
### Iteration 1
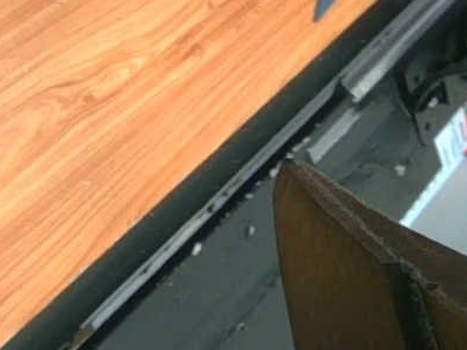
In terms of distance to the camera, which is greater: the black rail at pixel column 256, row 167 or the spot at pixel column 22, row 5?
The black rail at pixel column 256, row 167
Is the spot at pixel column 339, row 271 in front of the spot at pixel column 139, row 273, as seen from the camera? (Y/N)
Y
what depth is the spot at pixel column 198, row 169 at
Approximately 427 mm

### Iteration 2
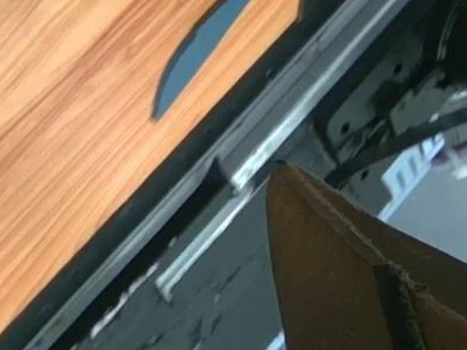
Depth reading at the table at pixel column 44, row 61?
Approximately 247 mm
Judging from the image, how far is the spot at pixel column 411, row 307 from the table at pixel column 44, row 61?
Approximately 187 mm
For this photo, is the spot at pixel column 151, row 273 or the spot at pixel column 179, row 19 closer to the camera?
The spot at pixel column 179, row 19
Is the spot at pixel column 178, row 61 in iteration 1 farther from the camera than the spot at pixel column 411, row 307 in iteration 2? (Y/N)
Y

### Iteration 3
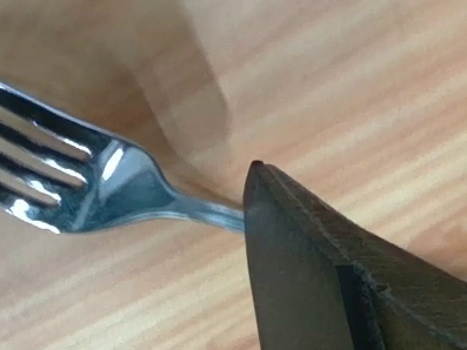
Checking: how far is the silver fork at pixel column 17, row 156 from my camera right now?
Approximately 147 mm

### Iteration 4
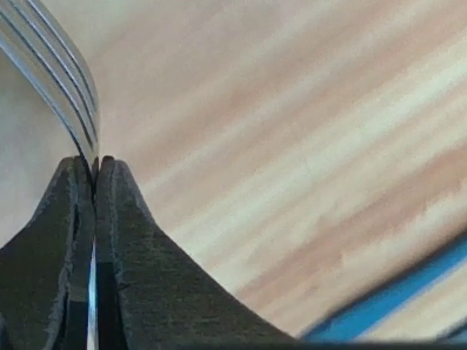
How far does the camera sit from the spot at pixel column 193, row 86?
Approximately 168 mm
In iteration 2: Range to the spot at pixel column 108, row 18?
Approximately 257 mm
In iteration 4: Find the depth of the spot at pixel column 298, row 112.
Approximately 183 mm
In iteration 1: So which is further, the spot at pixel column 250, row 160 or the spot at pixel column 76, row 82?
The spot at pixel column 250, row 160
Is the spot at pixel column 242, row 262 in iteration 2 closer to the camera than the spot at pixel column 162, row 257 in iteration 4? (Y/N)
N
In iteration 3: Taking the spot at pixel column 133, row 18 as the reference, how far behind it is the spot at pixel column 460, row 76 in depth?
Approximately 35 mm
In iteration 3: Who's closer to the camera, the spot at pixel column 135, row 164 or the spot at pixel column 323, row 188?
The spot at pixel column 135, row 164
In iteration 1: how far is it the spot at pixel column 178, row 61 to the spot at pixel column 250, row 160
Approximately 86 mm
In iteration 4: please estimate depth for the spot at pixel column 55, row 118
Approximately 160 mm
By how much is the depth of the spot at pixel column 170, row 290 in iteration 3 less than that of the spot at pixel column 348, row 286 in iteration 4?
43 mm
